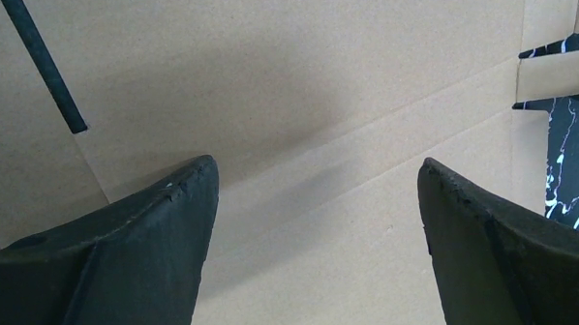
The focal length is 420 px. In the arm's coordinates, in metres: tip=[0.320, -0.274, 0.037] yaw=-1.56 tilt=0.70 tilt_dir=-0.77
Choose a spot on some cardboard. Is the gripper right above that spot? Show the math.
Cardboard: pixel (280, 19)
Spot straight below the gripper: (290, 143)
Gap right in the image ≈ -0.003 m
Gap up in the image ≈ 0.048 m
Image right, in the arm's axes = (cos(yaw), sin(yaw)) = (cos(-1.56), sin(-1.56)) = (0.011, -1.000)
Image up, in the arm's axes = (-sin(yaw), cos(yaw)) = (1.000, 0.011)
Move = gap right × image right + gap up × image up = -0.003 × (0.011, -1.000) + 0.048 × (1.000, 0.011) = (0.048, 0.004) m
Goal = tip + move = (0.320, -0.274) + (0.048, 0.004) = (0.368, -0.270) m
Distance to move = √(0.048² + 0.004²) = 0.048 m
Lined up (within 0.02 m)? 0.048 ≥ 0.02, so no
